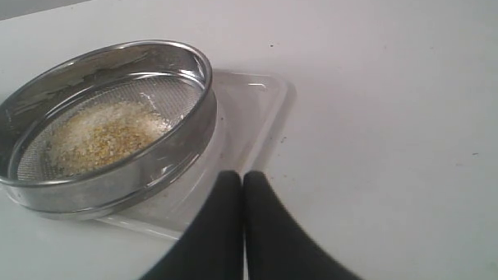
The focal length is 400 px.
<question>Determine which is closer to the fingertips between the sieve @ [159, 76] and the white tray @ [250, 100].</question>
<answer>the white tray</answer>
